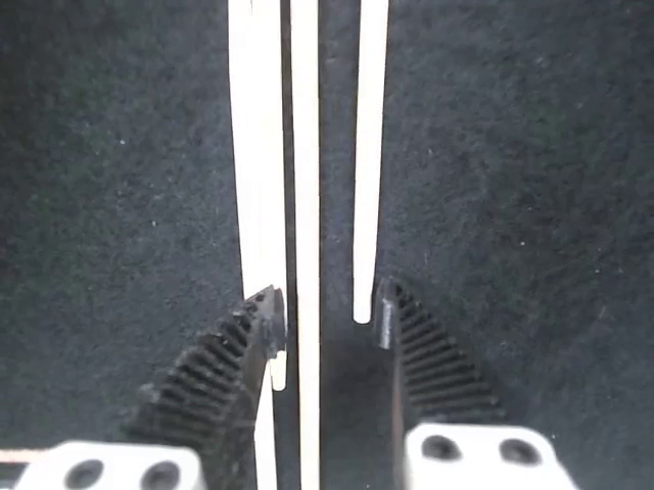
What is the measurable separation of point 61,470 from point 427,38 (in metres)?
0.112

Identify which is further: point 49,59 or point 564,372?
point 564,372

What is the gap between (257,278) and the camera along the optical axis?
12.7 centimetres

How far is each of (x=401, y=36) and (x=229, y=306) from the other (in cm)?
8.2

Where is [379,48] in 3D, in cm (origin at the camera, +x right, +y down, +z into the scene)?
(1.4, -4.5, 10.9)

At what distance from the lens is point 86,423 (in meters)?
0.138

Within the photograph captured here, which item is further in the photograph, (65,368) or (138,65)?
(65,368)

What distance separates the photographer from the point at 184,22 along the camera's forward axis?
4.11 inches

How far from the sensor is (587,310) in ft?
0.457

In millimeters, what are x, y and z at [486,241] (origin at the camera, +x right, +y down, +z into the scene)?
(46, 1, 129)

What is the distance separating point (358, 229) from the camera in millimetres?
124

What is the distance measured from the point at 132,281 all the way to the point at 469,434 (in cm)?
9.1

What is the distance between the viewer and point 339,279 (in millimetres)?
130

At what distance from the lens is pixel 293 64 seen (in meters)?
0.110

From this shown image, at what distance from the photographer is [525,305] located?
0.451 ft

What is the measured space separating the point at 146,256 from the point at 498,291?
3.88 inches

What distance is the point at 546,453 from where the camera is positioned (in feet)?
0.242

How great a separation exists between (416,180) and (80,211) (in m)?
0.086

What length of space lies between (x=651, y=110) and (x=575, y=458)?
118mm

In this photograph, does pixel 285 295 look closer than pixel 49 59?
No

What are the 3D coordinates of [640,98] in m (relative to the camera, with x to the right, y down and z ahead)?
(0.081, -0.036, 0.118)
